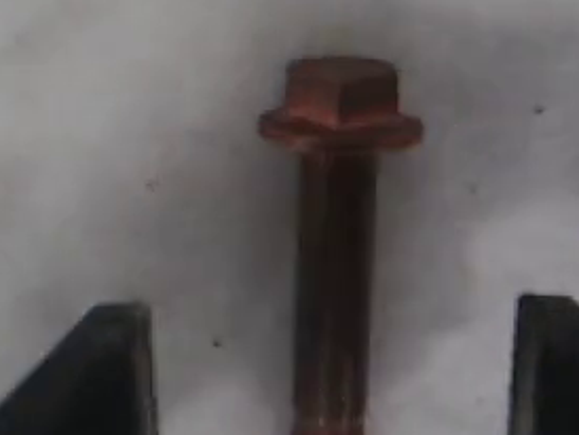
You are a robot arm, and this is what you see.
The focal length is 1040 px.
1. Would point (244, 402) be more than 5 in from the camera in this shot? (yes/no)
Yes.
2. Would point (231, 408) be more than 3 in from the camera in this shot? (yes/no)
Yes.
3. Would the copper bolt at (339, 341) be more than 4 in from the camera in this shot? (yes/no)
Yes.
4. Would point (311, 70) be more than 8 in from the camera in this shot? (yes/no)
No.
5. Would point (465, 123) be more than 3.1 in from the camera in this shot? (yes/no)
Yes.
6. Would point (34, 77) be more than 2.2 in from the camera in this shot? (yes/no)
Yes.
